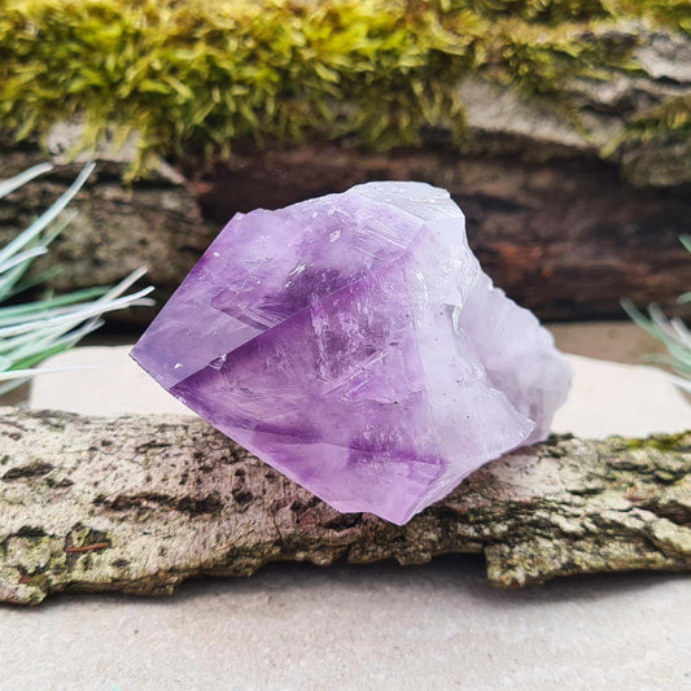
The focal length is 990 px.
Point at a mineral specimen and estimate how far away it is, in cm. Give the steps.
Position in the image: (358, 346)
Edge pixels: (171, 300), (560, 401)
Span in pixels = √((560 − 171)² + (401 − 300)²) = 402 px
True span ≈ 6.6 cm
Depth = focal length × true span ÷ span in pixels = 990 × 6.6 ÷ 402 = 16.3 cm
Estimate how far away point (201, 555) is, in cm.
17.4
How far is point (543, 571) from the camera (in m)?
0.180
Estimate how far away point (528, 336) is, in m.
0.196
